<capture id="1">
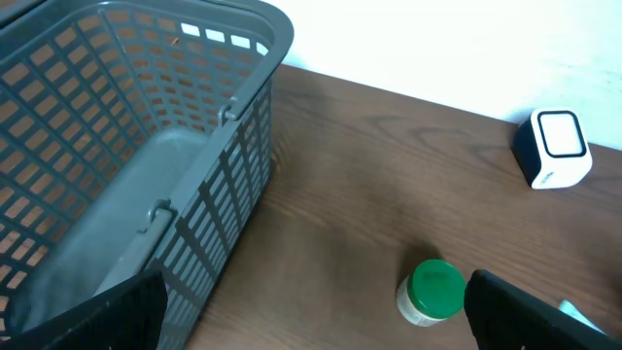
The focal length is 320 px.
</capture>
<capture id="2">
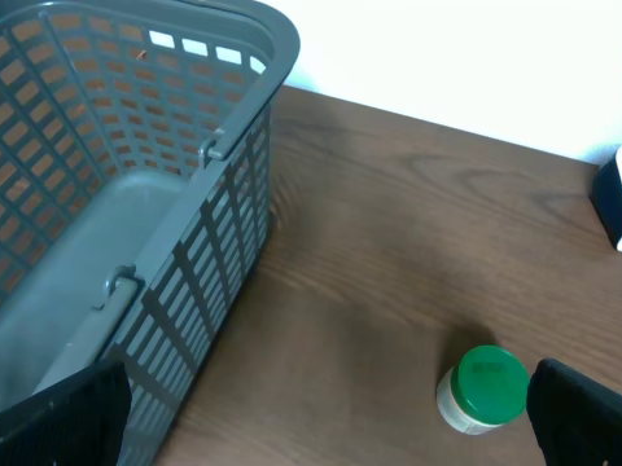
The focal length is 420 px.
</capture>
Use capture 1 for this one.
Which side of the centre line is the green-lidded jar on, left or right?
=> right
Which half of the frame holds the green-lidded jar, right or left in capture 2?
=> right
